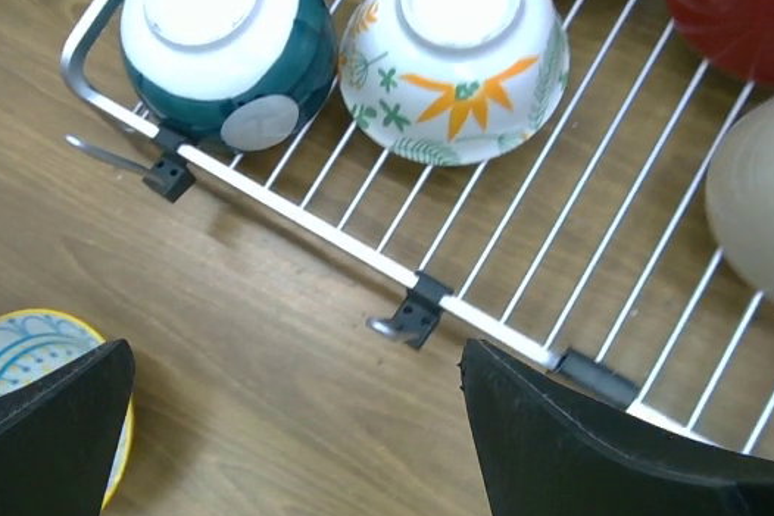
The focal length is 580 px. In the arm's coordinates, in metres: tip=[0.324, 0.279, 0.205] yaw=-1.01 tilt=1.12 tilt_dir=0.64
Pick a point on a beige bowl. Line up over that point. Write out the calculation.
Beige bowl: at (748, 193)
Where the gripper would land: (357, 390)
Gap right in the image ≈ 0.179 m
Gap up in the image ≈ 0.078 m
Image right, in the arm's axes = (cos(yaw), sin(yaw)) = (cos(-1.01), sin(-1.01)) = (0.532, -0.847)
Image up, in the arm's axes = (-sin(yaw), cos(yaw)) = (0.847, 0.532)
Move = gap right × image right + gap up × image up = 0.179 × (0.532, -0.847) + 0.078 × (0.847, 0.532) = (0.161, -0.110) m
Goal = tip + move = (0.324, 0.279) + (0.161, -0.110) = (0.485, 0.169) m
Distance to move = √(0.161² + (-0.110)²) = 0.195 m
Lined up before the move (within 0.02 m)? 0.195 ≥ 0.02, so no
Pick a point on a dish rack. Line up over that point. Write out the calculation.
Dish rack: at (314, 224)
Where the gripper would land: (357, 390)
Gap right in the image ≈ -0.013 m
Gap up in the image ≈ 0.075 m
Image right, in the arm's axes = (cos(yaw), sin(yaw)) = (cos(-1.01), sin(-1.01)) = (0.532, -0.847)
Image up, in the arm's axes = (-sin(yaw), cos(yaw)) = (0.847, 0.532)
Move = gap right × image right + gap up × image up = -0.013 × (0.532, -0.847) + 0.075 × (0.847, 0.532) = (0.057, 0.051) m
Goal = tip + move = (0.324, 0.279) + (0.057, 0.051) = (0.381, 0.330) m
Distance to move = √(0.057² + 0.051²) = 0.076 m
Lined up before the move (within 0.02 m)? 0.076 ≥ 0.02, so no
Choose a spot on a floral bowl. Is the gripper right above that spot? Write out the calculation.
Floral bowl: at (453, 46)
Where the gripper would land: (357, 390)
Gap right in the image ≈ 0.056 m
Gap up in the image ≈ 0.143 m
Image right, in the arm's axes = (cos(yaw), sin(yaw)) = (cos(-1.01), sin(-1.01)) = (0.532, -0.847)
Image up, in the arm's axes = (-sin(yaw), cos(yaw)) = (0.847, 0.532)
Move = gap right × image right + gap up × image up = 0.056 × (0.532, -0.847) + 0.143 × (0.847, 0.532) = (0.151, 0.029) m
Goal = tip + move = (0.324, 0.279) + (0.151, 0.029) = (0.475, 0.308) m
Distance to move = √(0.151² + 0.029²) = 0.154 m
Lined up (within 0.02 m)? 0.154 ≥ 0.02, so no
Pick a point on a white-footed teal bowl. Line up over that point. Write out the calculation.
White-footed teal bowl: at (228, 33)
Where the gripper would land: (357, 390)
Gap right in the image ≈ -0.044 m
Gap up in the image ≈ 0.155 m
Image right, in the arm's axes = (cos(yaw), sin(yaw)) = (cos(-1.01), sin(-1.01)) = (0.532, -0.847)
Image up, in the arm's axes = (-sin(yaw), cos(yaw)) = (0.847, 0.532)
Move = gap right × image right + gap up × image up = -0.044 × (0.532, -0.847) + 0.155 × (0.847, 0.532) = (0.108, 0.120) m
Goal = tip + move = (0.324, 0.279) + (0.108, 0.120) = (0.432, 0.399) m
Distance to move = √(0.108² + 0.120²) = 0.161 m
Lined up before the move (within 0.02 m)? 0.161 ≥ 0.02, so no
